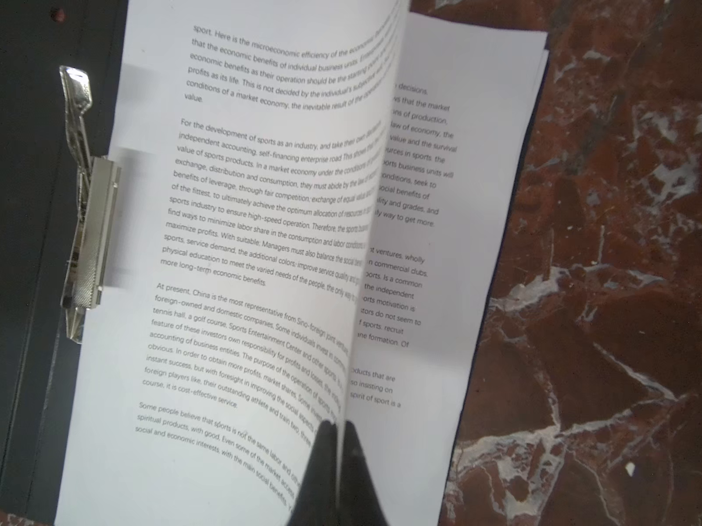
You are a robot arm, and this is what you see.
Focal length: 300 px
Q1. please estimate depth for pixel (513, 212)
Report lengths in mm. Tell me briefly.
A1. 174 mm from the camera.

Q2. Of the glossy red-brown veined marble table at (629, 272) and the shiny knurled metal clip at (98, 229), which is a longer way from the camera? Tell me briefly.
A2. That's the glossy red-brown veined marble table.

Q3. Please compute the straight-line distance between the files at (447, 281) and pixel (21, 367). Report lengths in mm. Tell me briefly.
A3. Estimated: 247 mm.

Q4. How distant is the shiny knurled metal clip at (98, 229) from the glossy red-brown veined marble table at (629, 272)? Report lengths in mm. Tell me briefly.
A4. roughly 284 mm

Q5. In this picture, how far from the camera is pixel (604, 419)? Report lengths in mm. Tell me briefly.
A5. Depth: 182 mm.

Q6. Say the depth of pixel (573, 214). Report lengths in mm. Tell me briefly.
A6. 177 mm from the camera.

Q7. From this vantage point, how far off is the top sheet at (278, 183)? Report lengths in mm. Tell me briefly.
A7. Depth: 160 mm.

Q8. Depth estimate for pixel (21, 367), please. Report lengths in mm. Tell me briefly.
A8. It's 158 mm away.

